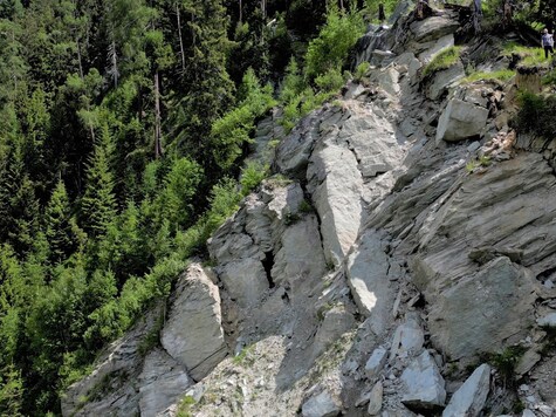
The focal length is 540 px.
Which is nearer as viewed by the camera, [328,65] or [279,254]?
[279,254]

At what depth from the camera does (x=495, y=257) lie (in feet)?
39.2

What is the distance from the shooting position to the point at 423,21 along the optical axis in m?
23.7

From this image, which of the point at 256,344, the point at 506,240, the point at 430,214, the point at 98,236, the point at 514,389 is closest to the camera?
the point at 514,389

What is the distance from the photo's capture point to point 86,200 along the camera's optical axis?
127 feet

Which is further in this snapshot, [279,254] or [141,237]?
[141,237]

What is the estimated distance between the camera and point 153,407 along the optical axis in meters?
18.1

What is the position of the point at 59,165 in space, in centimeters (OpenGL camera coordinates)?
(-1839, 360, -4672)

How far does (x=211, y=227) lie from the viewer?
2237cm

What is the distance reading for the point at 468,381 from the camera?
1050 centimetres

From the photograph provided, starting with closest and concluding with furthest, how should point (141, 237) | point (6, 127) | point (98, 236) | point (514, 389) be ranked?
point (514, 389)
point (141, 237)
point (98, 236)
point (6, 127)

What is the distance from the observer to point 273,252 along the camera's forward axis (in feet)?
63.9

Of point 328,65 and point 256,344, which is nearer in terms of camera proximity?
point 256,344

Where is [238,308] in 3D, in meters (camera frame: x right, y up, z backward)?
(-1.36, -3.45, -18.78)

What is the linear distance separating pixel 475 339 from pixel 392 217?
18.2ft

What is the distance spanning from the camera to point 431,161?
16667mm

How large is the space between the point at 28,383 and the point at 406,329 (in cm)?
2440

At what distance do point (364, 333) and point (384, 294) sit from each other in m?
1.19

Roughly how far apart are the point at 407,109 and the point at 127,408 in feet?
48.4

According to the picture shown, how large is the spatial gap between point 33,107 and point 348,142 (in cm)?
4425

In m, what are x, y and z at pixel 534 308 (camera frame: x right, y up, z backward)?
(5.27, -2.06, -10.87)

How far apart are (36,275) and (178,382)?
72.7 ft

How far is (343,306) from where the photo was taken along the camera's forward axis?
14.9m
